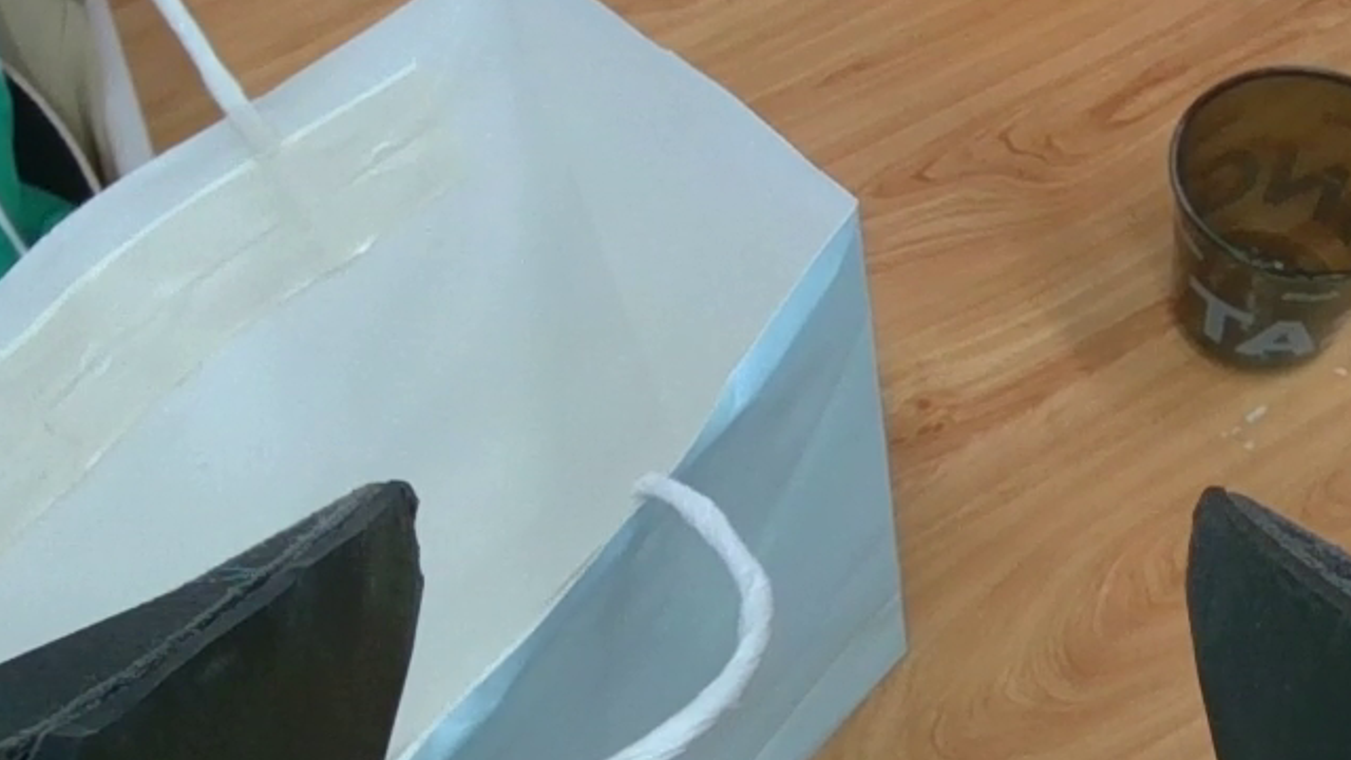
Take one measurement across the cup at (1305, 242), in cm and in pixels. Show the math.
True size ~ 10.2 cm
Edge pixels: (1305, 68), (1305, 357)
Size in pixels = 357 - 68 = 289 px
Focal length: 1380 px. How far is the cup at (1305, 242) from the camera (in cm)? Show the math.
Depth = focal length * true size / size in pixels = 1380 * 10.2 / 289 = 48.7 cm
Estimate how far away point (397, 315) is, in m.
0.349
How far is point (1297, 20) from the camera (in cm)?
61.2
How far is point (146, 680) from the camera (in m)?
0.090
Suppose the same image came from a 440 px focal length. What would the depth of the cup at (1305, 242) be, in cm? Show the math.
Depth = focal length * true size / size in pixels = 440 * 10.2 / 289 = 15.5 cm
